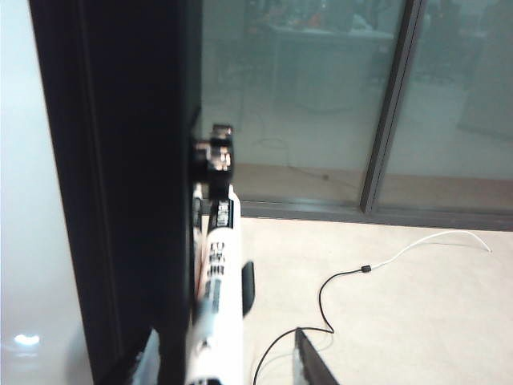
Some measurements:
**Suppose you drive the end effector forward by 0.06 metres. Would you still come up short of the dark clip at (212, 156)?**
nope

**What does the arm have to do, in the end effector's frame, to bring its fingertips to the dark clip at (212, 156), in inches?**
0.2 inches to the left, 1.5 inches up, 1.0 inches forward

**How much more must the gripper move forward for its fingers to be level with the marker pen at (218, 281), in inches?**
1.0 inches

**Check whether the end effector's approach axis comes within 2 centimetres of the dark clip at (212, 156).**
nope

